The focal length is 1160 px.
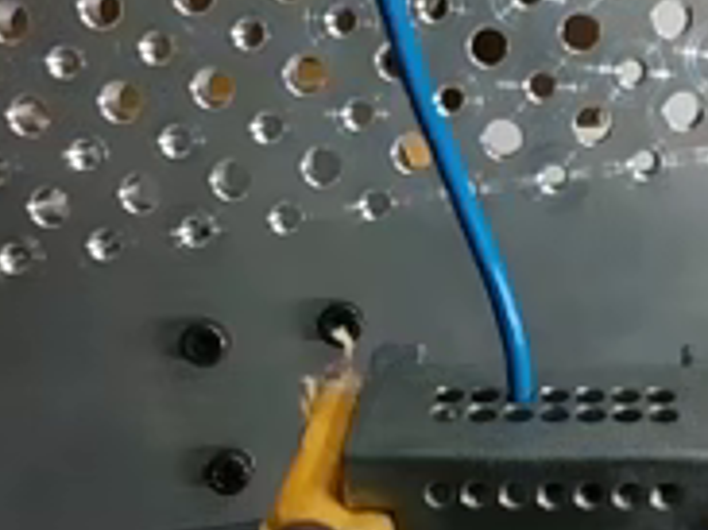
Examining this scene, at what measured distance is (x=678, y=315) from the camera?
0.251 meters

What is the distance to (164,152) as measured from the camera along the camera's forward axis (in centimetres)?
26.3

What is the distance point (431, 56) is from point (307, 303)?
6.1 centimetres

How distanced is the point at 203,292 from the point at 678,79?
115 mm

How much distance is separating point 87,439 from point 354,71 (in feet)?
0.339

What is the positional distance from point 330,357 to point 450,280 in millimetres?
32

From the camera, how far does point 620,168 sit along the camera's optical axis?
0.814 feet

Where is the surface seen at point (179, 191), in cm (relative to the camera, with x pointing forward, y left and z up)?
(26.4, 3.7, 1.6)

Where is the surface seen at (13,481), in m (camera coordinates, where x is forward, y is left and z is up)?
(0.281, 0.076, -0.049)

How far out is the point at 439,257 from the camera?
258 mm

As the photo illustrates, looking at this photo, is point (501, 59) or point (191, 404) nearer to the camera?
point (501, 59)

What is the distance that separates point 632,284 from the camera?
0.826ft

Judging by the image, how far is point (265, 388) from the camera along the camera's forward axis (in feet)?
0.881

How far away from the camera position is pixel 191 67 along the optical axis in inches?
10.18

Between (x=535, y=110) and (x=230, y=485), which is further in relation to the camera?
(x=230, y=485)

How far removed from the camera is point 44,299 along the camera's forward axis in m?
0.273

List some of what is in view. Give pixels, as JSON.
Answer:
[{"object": "black connector", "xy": [555, 446]}, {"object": "cable", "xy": [427, 98]}]
